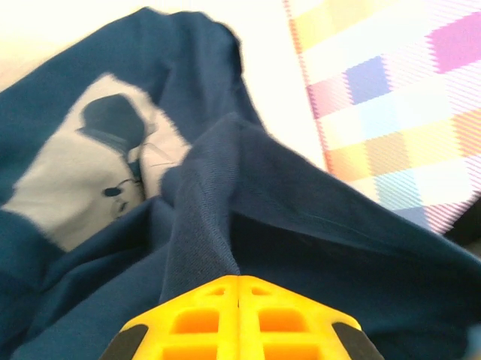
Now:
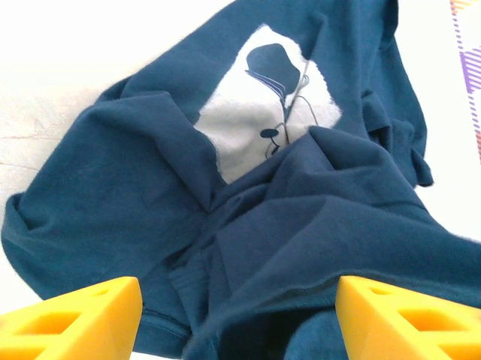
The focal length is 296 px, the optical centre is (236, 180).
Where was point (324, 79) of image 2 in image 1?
[175, 124]
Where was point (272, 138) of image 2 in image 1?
[116, 196]
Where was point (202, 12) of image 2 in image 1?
[24, 62]
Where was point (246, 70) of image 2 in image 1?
[80, 128]
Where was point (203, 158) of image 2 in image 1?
[21, 239]
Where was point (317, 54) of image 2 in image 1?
[165, 101]
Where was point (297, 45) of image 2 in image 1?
[145, 92]
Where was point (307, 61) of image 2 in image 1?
[155, 109]
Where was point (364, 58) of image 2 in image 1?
[215, 100]
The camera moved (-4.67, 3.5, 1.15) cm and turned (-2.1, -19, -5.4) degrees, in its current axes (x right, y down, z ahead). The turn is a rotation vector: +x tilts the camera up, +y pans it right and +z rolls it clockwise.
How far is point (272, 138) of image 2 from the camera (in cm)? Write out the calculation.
Match in image 1: (116, 196)
Lens distortion: small
With the camera's turn undone = (116, 196) rotated by (2.1, 19, 5.4) degrees = (220, 178)
Parallax in x = 220 - 272 = -52 px
Pixels from centre = 220 - 236 = -16 px
Depth = (focal length · move right - pixels from centre · move ahead) / parallax = (296 · (-4.67) - (-16) · 1.15) / (-52) = (-1382.32 - (-18.4)) / (-52) = -1363.92 / (-52) = 26.2 cm
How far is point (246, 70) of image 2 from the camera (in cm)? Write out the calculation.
Match in image 1: (80, 128)
Lens distortion: small
With the camera's turn undone = (80, 128) rotated by (2.1, 19, 5.4) degrees = (195, 114)
Parallax in x = 195 - 246 = -51 px
Pixels from centre = 195 - 236 = -41 px
Depth = (focal length · move right - pixels from centre · move ahead) / parallax = (296 · (-4.67) - (-41) · 1.15) / (-51) = (-1382.32 - (-47.15)) / (-51) = -1335.17 / (-51) = 26.2 cm
